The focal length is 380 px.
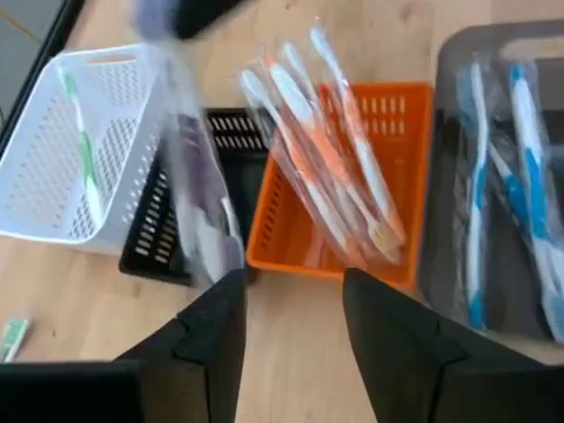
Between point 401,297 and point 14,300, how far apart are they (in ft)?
1.418

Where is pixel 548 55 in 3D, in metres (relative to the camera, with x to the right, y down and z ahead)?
(0.175, -0.103, 0.262)

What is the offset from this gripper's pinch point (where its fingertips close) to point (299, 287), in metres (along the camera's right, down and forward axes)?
(0.010, 0.040, 0.196)

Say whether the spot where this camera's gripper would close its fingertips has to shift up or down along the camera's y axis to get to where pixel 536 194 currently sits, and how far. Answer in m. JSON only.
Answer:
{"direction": "up", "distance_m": 0.031}

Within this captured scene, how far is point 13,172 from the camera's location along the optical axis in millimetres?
342

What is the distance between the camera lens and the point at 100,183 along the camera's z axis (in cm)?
38.9

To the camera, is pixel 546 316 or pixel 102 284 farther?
pixel 102 284

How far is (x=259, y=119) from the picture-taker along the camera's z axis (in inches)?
11.63

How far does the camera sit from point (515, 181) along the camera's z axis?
27.3 cm

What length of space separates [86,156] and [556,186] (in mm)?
395

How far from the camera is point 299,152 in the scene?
290mm

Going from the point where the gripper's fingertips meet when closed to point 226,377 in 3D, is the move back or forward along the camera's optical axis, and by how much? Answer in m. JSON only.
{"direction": "back", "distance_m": 0.035}

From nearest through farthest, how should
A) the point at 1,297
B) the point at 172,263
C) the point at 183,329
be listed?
the point at 183,329, the point at 172,263, the point at 1,297

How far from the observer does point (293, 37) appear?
1.339ft

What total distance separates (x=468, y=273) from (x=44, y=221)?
38.6cm

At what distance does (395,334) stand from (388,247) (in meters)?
0.199

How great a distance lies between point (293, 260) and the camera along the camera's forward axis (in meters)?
0.312

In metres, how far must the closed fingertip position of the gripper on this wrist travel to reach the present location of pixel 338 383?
0.194

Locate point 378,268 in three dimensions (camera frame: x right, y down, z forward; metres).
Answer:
(0.070, 0.041, 0.281)

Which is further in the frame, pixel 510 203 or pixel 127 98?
pixel 127 98

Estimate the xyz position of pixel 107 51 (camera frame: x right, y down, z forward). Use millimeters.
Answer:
(-166, -152, 350)

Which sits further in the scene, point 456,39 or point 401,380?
point 456,39

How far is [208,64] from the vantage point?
16.89 inches

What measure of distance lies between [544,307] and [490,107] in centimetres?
13.5

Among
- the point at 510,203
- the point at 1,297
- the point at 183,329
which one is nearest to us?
the point at 183,329

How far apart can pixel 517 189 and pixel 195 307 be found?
0.265 metres

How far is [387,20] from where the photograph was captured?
382mm
